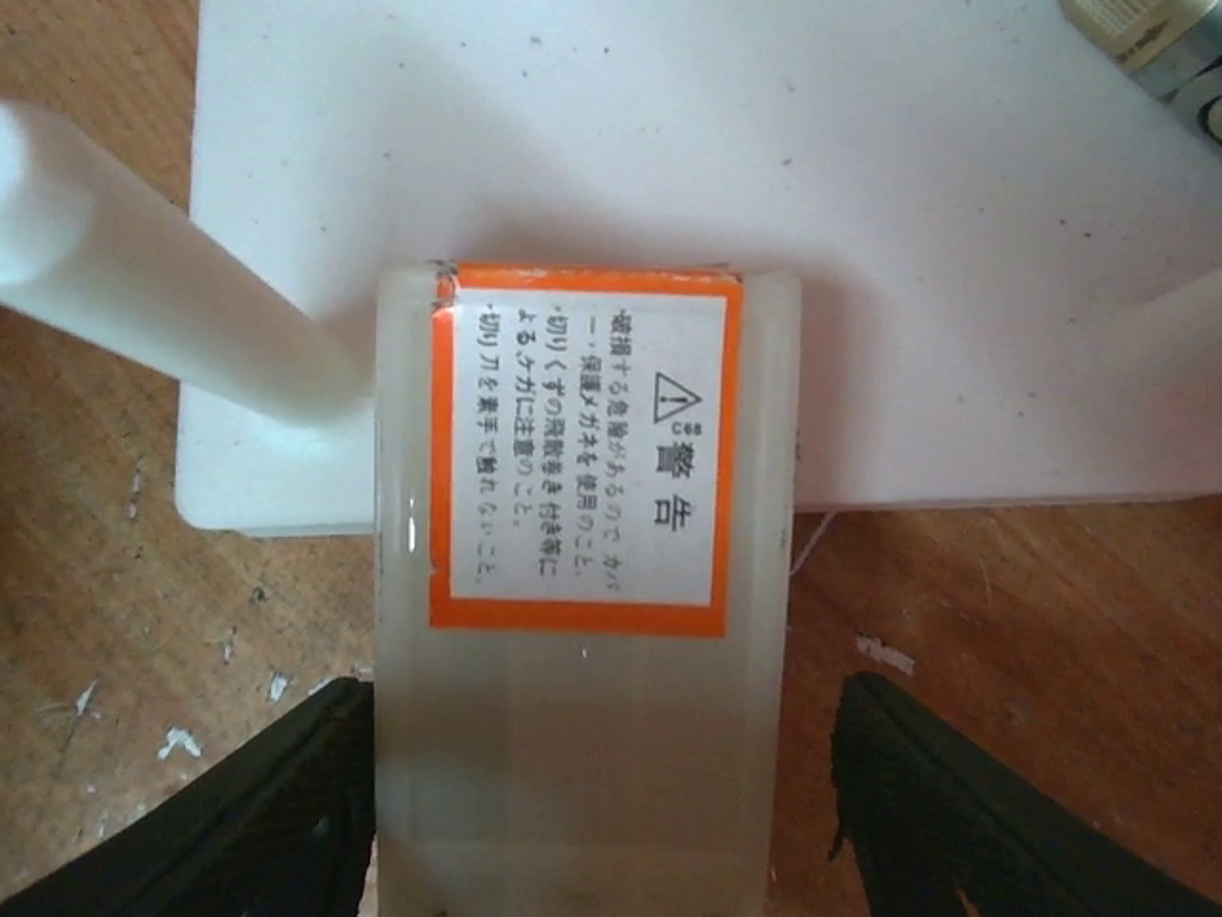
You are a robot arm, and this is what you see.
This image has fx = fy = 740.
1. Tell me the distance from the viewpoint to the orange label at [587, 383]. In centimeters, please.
About 8.3 centimeters
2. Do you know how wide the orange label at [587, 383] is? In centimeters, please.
About 3.4 centimeters
